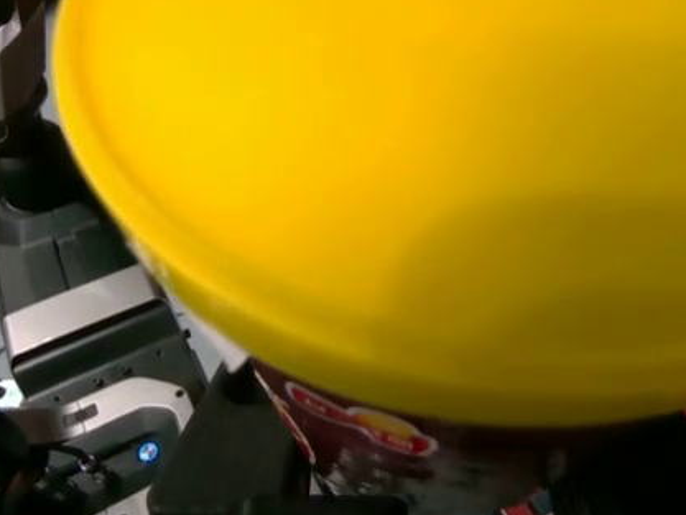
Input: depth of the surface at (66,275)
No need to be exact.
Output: Depth: 0.58 m.
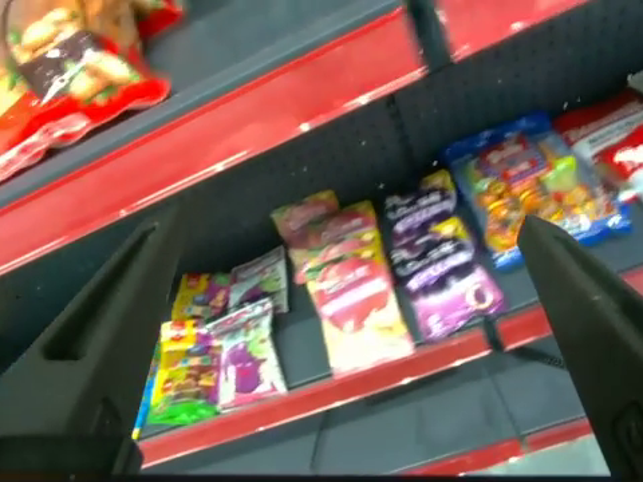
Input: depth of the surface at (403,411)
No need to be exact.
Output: Depth: 0.90 m.
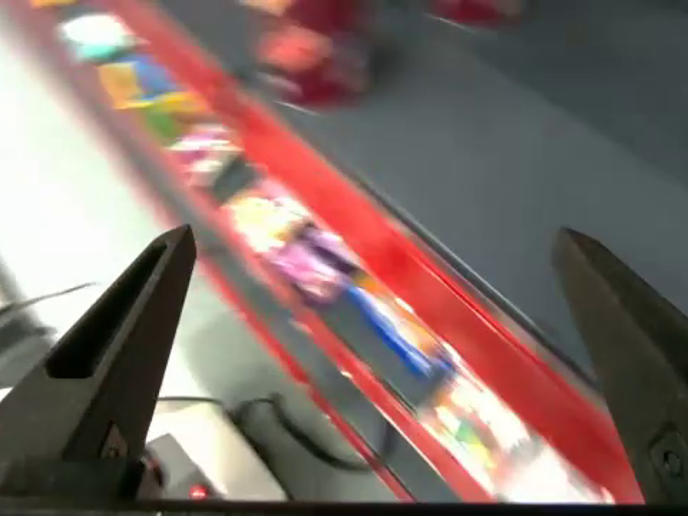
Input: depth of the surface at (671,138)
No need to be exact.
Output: Depth: 0.30 m.
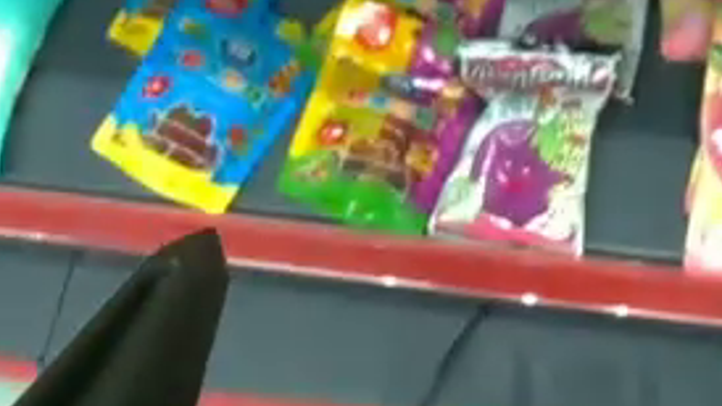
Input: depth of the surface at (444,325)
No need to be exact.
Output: Depth: 0.96 m.
